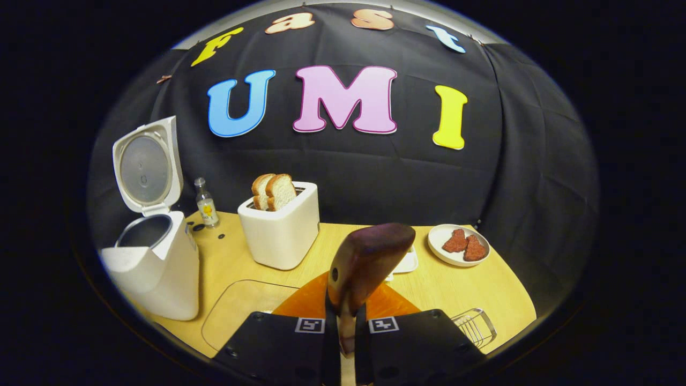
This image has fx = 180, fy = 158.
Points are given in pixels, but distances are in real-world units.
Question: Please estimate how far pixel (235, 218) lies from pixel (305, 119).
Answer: Around 476 mm, point to point.

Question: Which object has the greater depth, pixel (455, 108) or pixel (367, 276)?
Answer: Farther: pixel (455, 108)

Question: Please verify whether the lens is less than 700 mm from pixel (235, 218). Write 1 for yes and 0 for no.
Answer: 1

